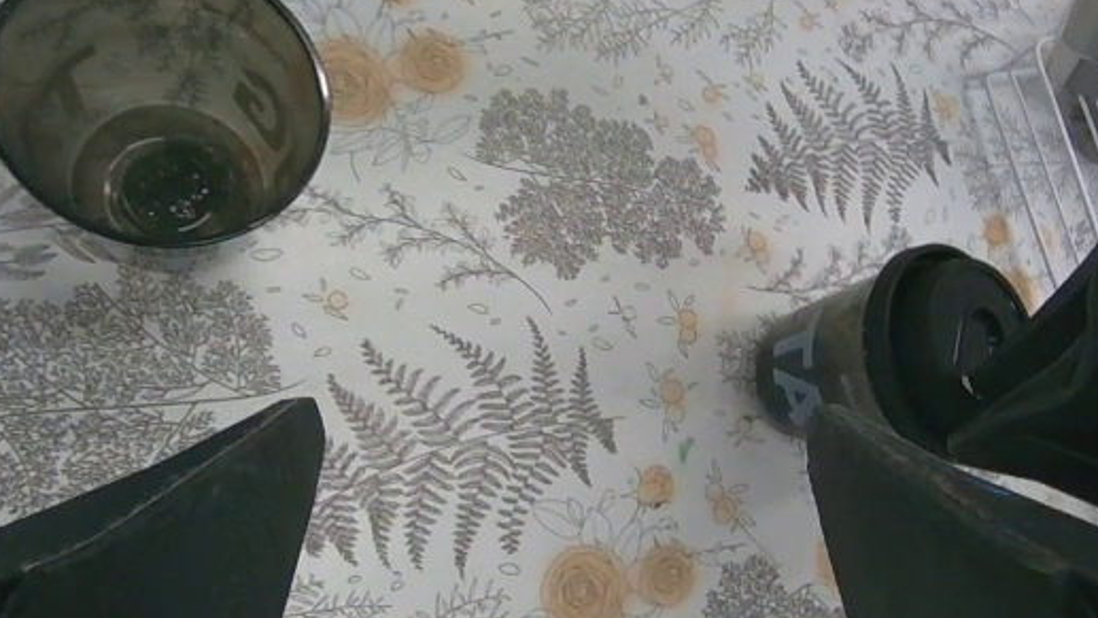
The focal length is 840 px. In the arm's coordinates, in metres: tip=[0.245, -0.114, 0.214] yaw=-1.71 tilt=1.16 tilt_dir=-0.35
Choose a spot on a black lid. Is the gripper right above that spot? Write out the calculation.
Black lid: pixel (941, 309)
Spot straight below the gripper: (340, 472)
Offset right in the image ≈ 0.197 m
Offset up in the image ≈ 0.062 m
Image right, in the arm's axes = (cos(yaw), sin(yaw)) = (cos(-1.71), sin(-1.71)) = (-0.139, -0.990)
Image up, in the arm's axes = (-sin(yaw), cos(yaw)) = (0.990, -0.139)
Move = offset right × image right + offset up × image up = 0.197 × (-0.139, -0.990) + 0.062 × (0.990, -0.139) = (0.034, -0.204) m
New position = tip + move = (0.245, -0.114) + (0.034, -0.204) = (0.279, -0.318) m
Distance to move = √(0.034² + (-0.204)²) = 0.207 m
Lined up (within 0.02 m)? 0.207 ≥ 0.02, so no
